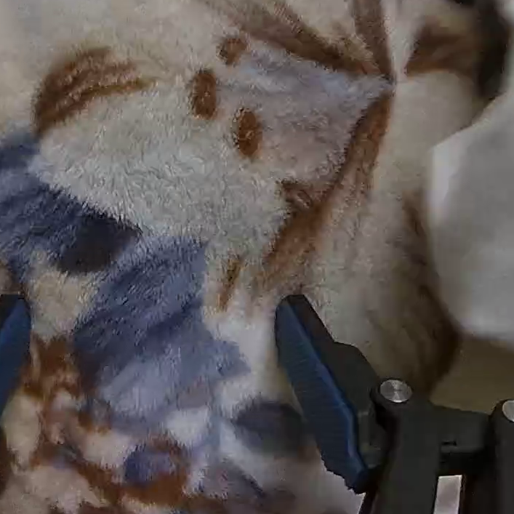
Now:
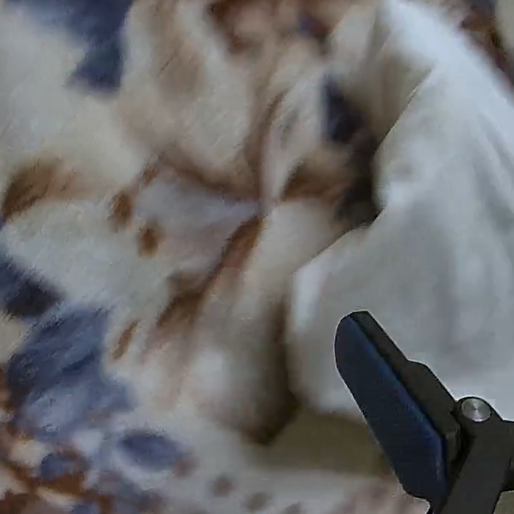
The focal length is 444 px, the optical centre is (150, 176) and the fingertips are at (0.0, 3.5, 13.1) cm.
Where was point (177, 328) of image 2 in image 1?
[293, 260]
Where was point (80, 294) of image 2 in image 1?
[161, 225]
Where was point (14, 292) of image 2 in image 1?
[71, 232]
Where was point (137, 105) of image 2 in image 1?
out of view
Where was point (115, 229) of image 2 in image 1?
[195, 130]
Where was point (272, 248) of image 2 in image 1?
[404, 138]
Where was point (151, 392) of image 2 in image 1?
[266, 350]
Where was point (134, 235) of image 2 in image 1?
[221, 136]
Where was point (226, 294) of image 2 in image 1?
[352, 205]
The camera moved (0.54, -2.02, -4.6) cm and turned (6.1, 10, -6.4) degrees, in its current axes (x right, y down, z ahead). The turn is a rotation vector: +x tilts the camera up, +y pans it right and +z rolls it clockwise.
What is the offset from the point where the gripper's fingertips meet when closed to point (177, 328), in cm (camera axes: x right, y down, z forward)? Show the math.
Match in image 1: (293, 260)
Lens distortion: too large to triangulate
Estimated depth ≈ 14.7 cm
Right of the camera ≈ 0.9 cm
Down from the camera ≈ 5.3 cm
Offset = (right, down, depth) - fingertips = (0.9, 5.3, 14.7) - (0.0, 3.5, 13.1) = (0.9, 1.8, 1.6) cm
Between the fingers? no
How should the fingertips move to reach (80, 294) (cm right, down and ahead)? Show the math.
Match in image 1: (161, 225)
Lens distortion: too large to triangulate
Estimated depth ≈ 14.4 cm
Right of the camera = (x - centre x) · depth / focal length = (80 - 150) · 14.4 / 444 = -2.3 cm
Down from the camera = (y - centre y) · depth / focal length = (294 - 176) · 14.4 / 444 = 3.8 cm
Offset = (right, down, depth) - fingertips = (-2.3, 3.8, 14.4) - (0.0, 3.5, 13.1) = (-2.3, 0.3, 1.3) cm
Between the fingers? maybe
